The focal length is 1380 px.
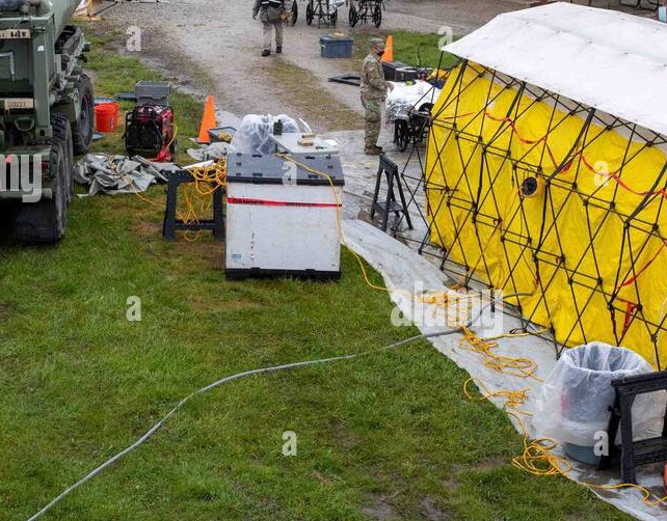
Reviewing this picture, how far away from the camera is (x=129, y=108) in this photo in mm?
23139

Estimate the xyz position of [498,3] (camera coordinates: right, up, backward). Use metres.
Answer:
(4.12, 6.41, -34.88)

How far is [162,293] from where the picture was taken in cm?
1469

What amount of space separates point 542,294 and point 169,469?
4885 millimetres

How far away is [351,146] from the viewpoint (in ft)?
69.6

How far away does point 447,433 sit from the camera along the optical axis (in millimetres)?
11598

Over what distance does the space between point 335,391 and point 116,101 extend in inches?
475

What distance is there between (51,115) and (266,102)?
7039 mm

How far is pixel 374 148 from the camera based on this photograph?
20.8 meters

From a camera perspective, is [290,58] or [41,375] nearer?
[41,375]

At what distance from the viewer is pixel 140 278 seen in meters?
15.1

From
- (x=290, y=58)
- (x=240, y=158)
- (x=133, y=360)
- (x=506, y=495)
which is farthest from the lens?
(x=290, y=58)

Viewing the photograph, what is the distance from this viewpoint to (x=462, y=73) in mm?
16942

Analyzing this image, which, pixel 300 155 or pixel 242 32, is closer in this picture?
pixel 300 155

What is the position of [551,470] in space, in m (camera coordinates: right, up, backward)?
(1.74, -1.69, -10.95)

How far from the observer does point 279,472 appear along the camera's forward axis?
10801 mm

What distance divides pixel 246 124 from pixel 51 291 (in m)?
3.57

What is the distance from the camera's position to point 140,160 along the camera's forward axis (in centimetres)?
1928

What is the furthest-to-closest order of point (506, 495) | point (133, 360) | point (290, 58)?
point (290, 58) → point (133, 360) → point (506, 495)

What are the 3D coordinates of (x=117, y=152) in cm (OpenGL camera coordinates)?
(-309, 155, -2046)

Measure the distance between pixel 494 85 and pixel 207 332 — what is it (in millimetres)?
4887

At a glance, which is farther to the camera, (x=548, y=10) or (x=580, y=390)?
(x=548, y=10)

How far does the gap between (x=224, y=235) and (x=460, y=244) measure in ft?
9.21
